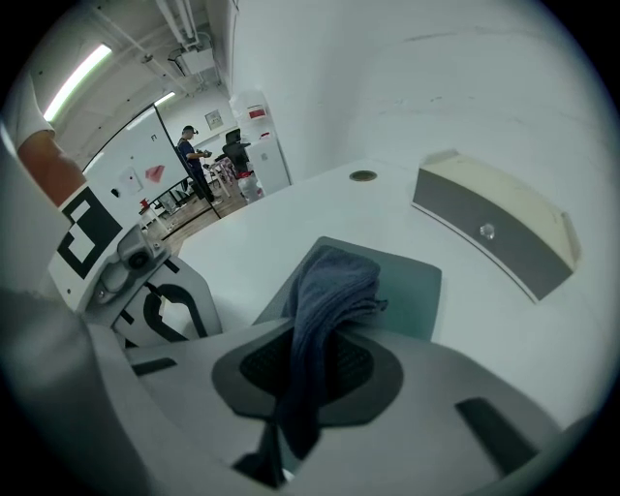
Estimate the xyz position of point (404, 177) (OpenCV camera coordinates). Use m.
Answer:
(0.207, -0.150, 0.274)

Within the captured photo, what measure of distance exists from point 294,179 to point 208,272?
116.7 cm

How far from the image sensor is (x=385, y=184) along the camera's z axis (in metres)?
0.27

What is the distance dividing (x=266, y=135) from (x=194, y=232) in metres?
1.96

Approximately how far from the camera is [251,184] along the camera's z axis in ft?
5.59

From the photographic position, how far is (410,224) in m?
0.19

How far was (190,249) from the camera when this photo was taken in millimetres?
281

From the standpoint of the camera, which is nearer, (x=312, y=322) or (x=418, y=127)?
(x=312, y=322)

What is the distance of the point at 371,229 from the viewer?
0.651ft

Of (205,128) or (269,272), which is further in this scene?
(205,128)

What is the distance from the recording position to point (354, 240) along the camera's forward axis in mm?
192

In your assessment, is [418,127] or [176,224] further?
[176,224]

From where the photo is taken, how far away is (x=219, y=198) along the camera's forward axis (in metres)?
2.69

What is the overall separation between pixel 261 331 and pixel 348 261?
81mm

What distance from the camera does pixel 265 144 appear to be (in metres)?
1.06

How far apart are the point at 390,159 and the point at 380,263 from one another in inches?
13.33

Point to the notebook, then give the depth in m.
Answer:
[413, 291], 0.115 m

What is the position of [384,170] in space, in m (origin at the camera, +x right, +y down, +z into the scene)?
(0.184, -0.190, 0.320)

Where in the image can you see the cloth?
(330,291)
